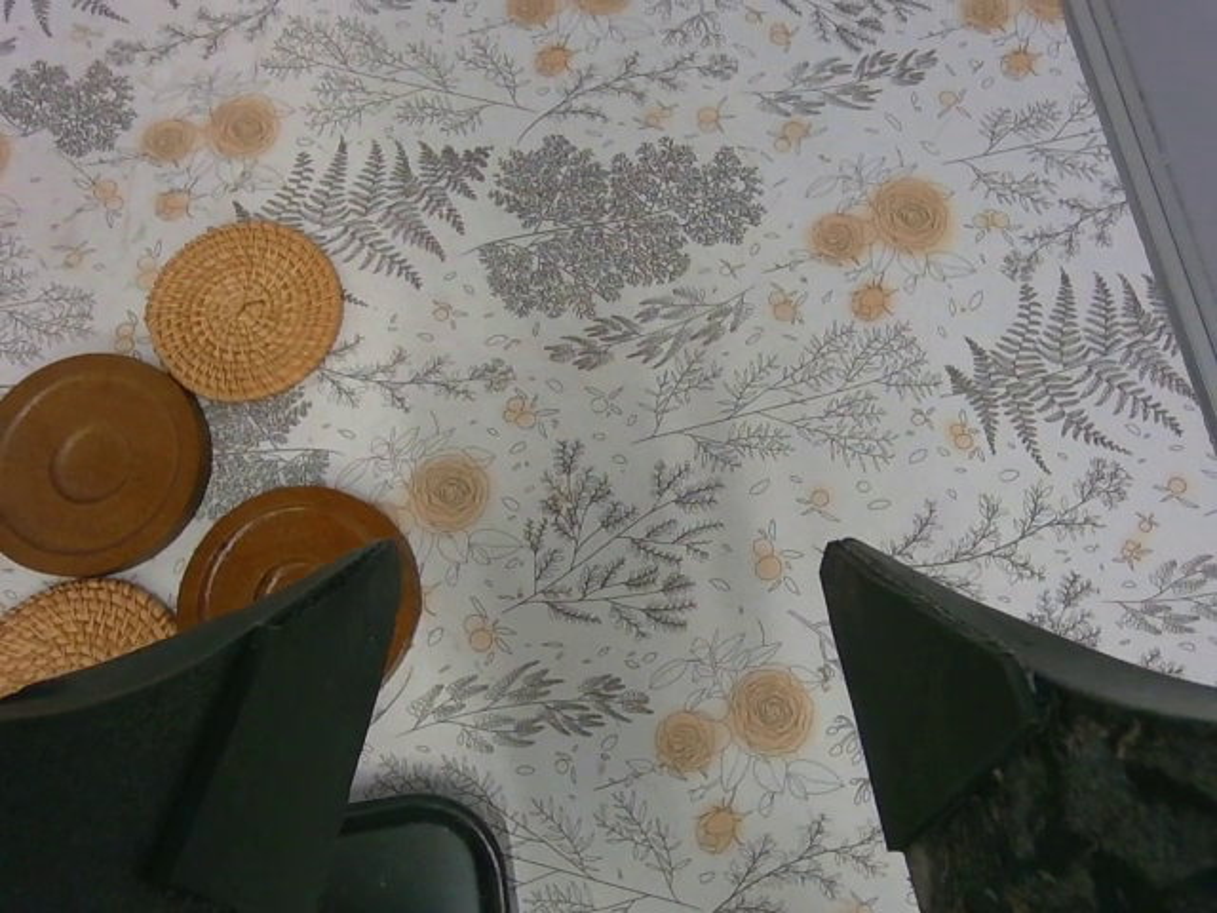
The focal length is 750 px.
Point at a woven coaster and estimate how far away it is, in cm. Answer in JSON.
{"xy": [242, 318], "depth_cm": 37.5}
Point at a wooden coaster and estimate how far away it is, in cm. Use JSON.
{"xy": [103, 438], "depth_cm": 35.9}
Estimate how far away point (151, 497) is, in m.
0.351
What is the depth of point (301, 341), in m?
0.371
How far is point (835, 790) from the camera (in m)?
0.332
